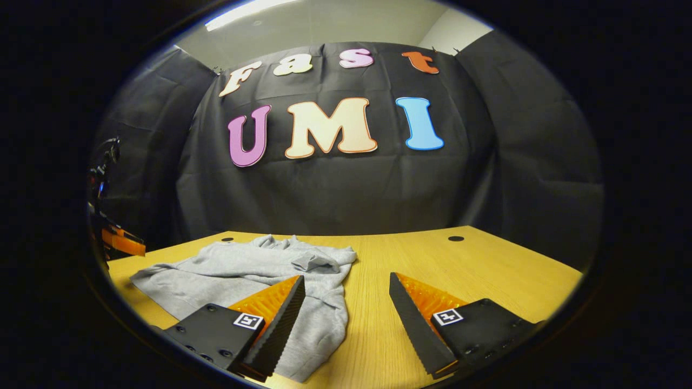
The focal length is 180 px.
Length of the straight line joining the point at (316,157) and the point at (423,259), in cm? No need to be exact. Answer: 59 centimeters.
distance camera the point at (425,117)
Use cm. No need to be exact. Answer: 67 centimeters.
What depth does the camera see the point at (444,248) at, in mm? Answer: 440 millimeters.
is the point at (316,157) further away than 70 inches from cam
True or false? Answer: False.
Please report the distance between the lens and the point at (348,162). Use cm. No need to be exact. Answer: 70 centimeters.
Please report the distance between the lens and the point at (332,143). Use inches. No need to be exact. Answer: 28 inches.
